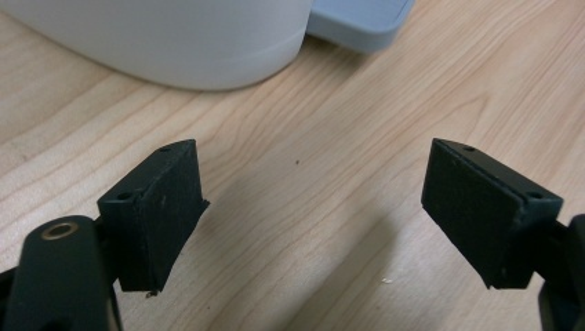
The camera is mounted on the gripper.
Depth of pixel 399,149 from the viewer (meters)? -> About 0.126 meters.
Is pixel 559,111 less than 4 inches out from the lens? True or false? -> False.
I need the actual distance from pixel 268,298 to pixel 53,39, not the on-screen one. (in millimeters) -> About 137 millimeters.
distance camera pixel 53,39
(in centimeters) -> About 12.4 centimeters.
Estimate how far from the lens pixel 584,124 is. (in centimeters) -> About 14.2 centimeters.
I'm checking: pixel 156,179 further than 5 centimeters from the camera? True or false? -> True.
